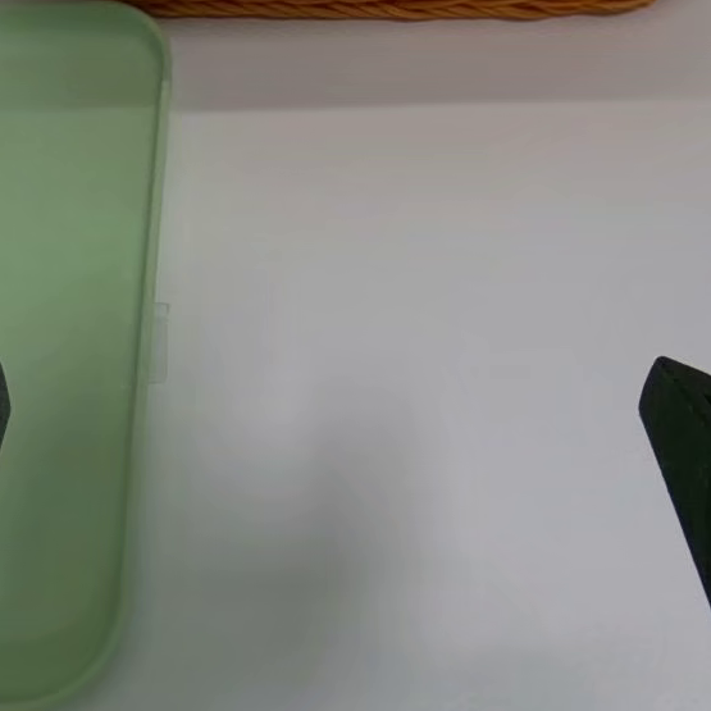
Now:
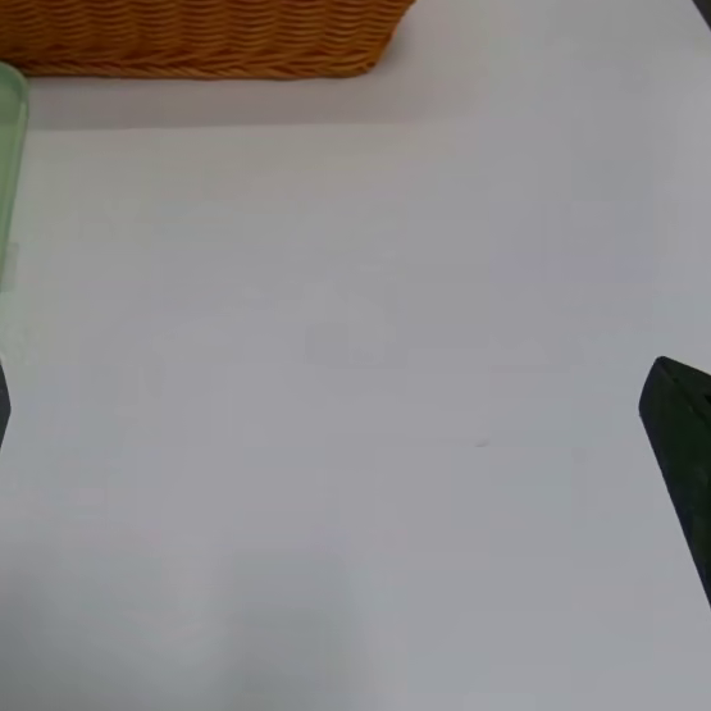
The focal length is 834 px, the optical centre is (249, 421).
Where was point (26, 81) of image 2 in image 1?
[163, 30]
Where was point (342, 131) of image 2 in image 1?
[611, 112]
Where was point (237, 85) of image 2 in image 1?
[457, 30]
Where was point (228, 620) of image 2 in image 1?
out of view
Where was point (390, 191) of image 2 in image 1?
[682, 221]
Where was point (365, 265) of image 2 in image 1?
[648, 352]
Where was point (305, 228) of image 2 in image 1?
[561, 286]
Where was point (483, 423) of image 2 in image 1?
out of view
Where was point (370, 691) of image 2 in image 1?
out of view
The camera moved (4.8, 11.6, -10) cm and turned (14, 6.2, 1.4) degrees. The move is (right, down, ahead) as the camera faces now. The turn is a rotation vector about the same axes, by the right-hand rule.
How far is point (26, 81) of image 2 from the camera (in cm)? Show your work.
Match in image 1: (163, 30)
Lens distortion: small
Corrected for the turn = (163, 30) rotated by (-14, -6.2, -1.4) degrees = (74, 256)
Shift in y = 256 - 81 = 175 px
Pixels from centre = 256 - 421 = -165 px
Depth = (focal length * move down - pixels from centre * move ahead) / shift = (834 * 11.6 - (-165) * (-10)) / 175 = (9674.4 - 1650) / 175 = 8024.4 / 175 = 45.9 cm
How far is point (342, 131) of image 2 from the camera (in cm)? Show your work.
Match in image 1: (611, 112)
Lens distortion: small
Corrected for the turn = (611, 112) rotated by (-14, -6.2, -1.4) degrees = (487, 329)
Shift in y = 329 - 131 = 198 px
Pixels from centre = 329 - 421 = -92 px
Depth = (focal length * move down - pixels from centre * move ahead) / shift = (834 * 11.6 - (-92) * (-10)) / 198 = (9674.4 - 920) / 198 = 8754.4 / 198 = 44.2 cm
